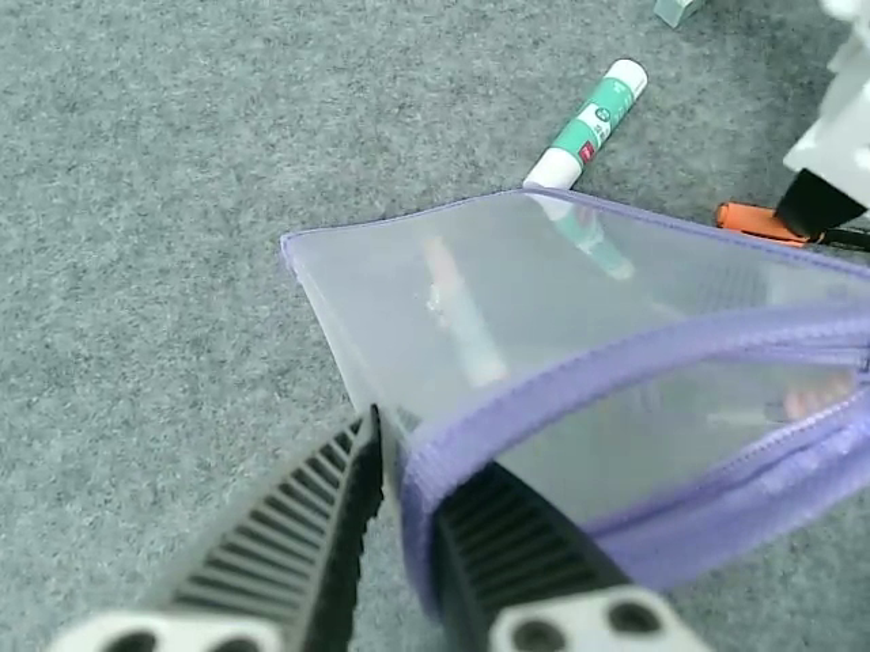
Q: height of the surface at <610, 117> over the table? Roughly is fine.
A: 15 millimetres.
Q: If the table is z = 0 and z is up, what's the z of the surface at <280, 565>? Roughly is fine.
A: 188 millimetres.
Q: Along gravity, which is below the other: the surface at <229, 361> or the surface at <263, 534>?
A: The surface at <229, 361>.
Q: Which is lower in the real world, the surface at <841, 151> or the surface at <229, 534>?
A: The surface at <841, 151>.
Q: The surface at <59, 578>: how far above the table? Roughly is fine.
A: 0 millimetres.
